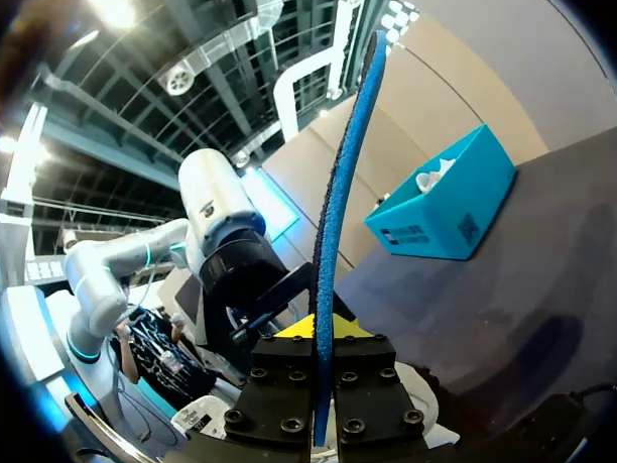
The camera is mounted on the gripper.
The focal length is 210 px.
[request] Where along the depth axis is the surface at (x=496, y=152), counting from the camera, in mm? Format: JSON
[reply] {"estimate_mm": 305}
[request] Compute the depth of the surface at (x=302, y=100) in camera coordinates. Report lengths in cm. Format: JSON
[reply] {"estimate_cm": 502.7}
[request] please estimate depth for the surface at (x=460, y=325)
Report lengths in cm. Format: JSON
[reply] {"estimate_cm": 20.0}
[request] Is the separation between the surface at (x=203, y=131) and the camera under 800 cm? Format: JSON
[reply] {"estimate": true}
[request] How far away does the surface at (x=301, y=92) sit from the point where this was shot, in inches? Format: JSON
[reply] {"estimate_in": 186.4}
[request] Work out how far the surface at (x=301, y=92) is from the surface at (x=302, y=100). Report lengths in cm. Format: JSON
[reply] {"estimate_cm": 30.4}
